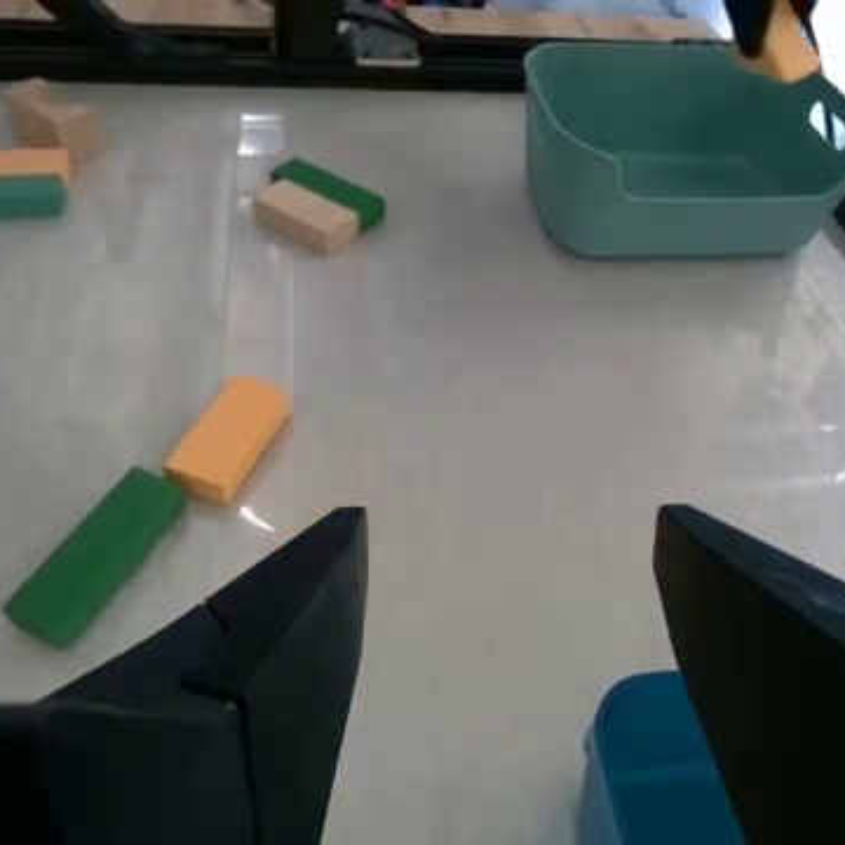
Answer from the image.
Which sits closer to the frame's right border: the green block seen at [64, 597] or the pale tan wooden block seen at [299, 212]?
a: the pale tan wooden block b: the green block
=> a
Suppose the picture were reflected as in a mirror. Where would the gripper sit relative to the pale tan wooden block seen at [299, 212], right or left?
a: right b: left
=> b
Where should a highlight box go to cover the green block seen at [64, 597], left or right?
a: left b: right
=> a
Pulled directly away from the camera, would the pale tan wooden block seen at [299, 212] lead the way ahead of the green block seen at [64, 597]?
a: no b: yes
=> b
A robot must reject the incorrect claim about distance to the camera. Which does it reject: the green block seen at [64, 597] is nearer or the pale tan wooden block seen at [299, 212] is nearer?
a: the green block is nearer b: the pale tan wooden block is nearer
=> b
